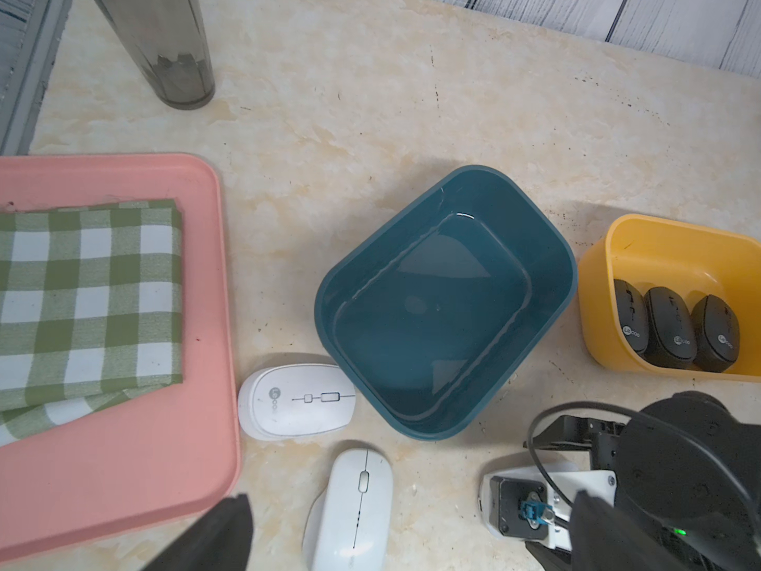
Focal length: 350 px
Q: Relative to the hand, does the pink tray at (66,493) fall on the left or right?
A: left
Q: Give the horizontal offset in the image from the fingertips to the folded green checked cloth at (46,307). Give it in centimetres. Use signs: + is left.
A: 27.4
Q: Is the blue storage box at (442,302) within a radius of 53 centimeters around the gripper fingertips? Return a boolean.
A: True
